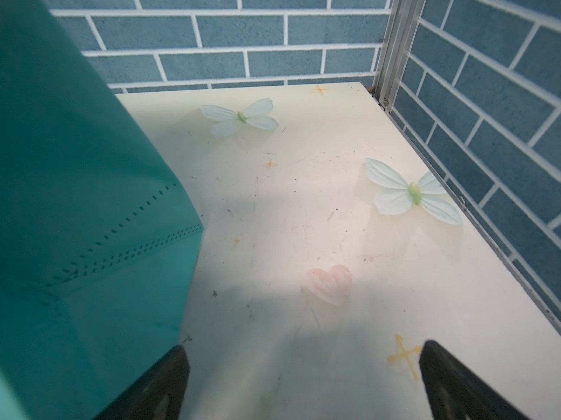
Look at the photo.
Q: Estimate the distance from the camera to the spot at 169,39. Give it in cm.
A: The spot at 169,39 sits about 35.9 centimetres away.
Q: What's the range from the camera to the spot at 331,285? Give it in cm.
A: It's roughly 18.1 centimetres from the lens.
Q: Which is the more faraway one, the spot at 362,255 or the spot at 307,194?
A: The spot at 307,194, by depth.
Q: Which is further off, the spot at 336,256 or the spot at 483,43?
A: The spot at 483,43, it's more distant.
Q: how far is the spot at 331,285 from the spot at 307,194 in real life
Give it in cm.
A: approx 9.5 centimetres
Q: Please report the distance between the lens and the spot at 342,120. Give it in cm.
A: Around 34.1 centimetres.
